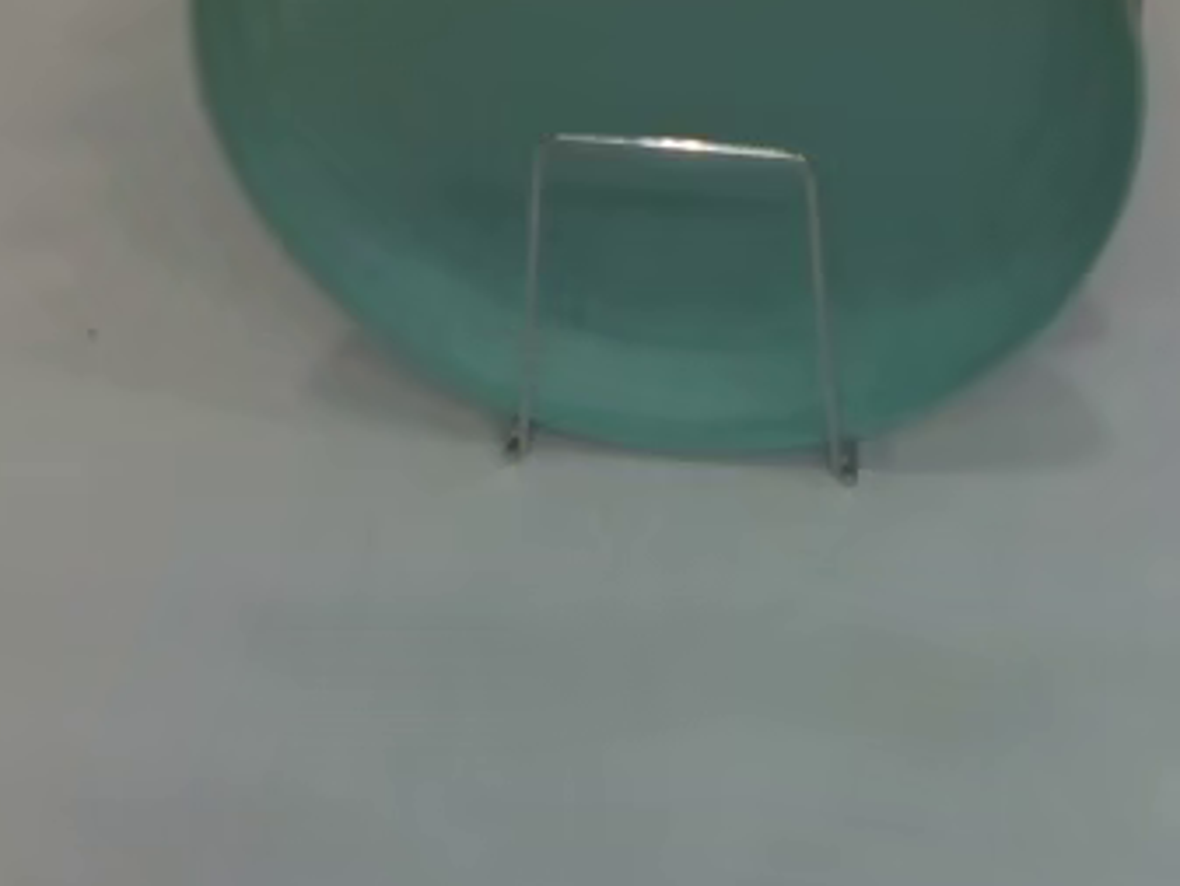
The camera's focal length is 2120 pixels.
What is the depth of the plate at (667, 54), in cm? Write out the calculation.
Actual size ≈ 20.6 cm
Edges: (239, 182), (1129, 182)
Apparent size = 1129 - 239 = 890 px
Depth = focal length · actual size / apparent size = 2120 · 20.6 / 890 = 49.1 cm
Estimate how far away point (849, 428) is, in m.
0.532
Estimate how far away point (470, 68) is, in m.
0.505
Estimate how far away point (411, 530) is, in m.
0.527
